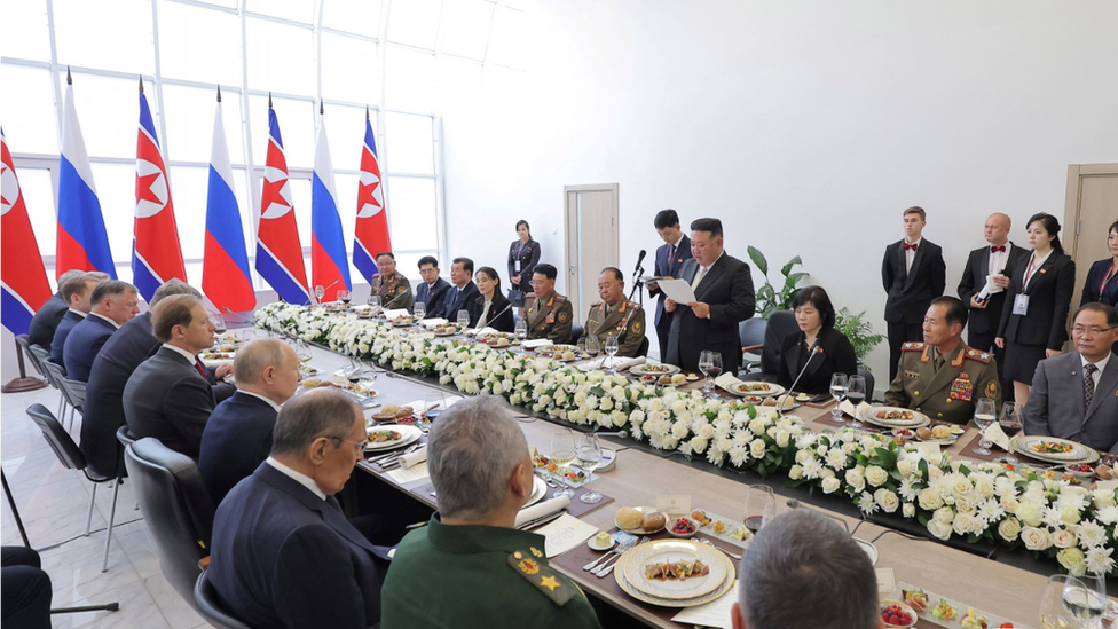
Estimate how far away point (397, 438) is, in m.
2.58
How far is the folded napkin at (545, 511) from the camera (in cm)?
186.8
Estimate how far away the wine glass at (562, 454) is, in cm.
210.5
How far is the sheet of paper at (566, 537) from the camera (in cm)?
177.5
